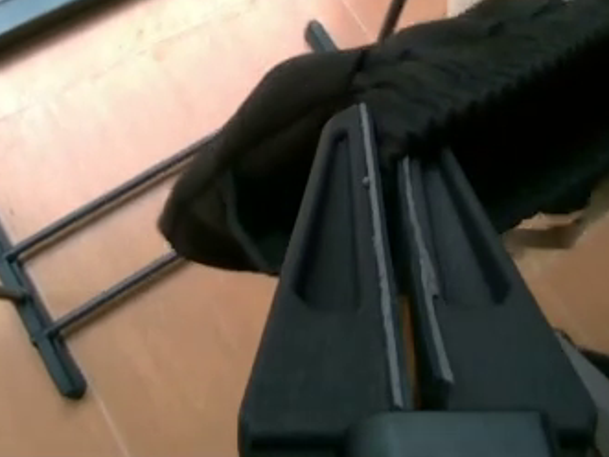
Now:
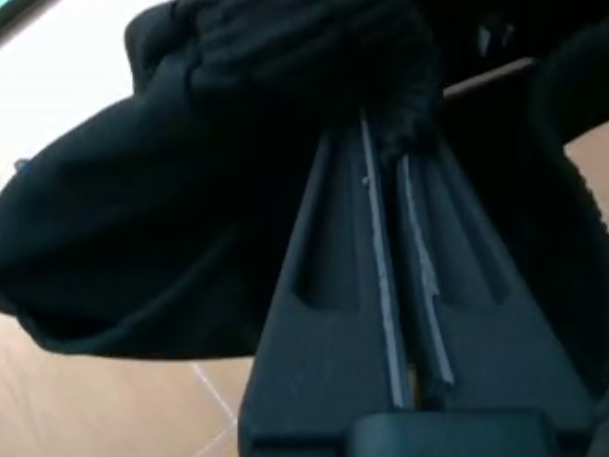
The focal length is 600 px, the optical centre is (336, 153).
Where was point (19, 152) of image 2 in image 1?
out of view
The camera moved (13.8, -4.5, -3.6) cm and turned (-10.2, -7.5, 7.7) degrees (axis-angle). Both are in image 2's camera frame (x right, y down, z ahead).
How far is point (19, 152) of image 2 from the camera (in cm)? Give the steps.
Match in image 1: out of view, so can't triangulate
Depth ≈ 132.3 cm
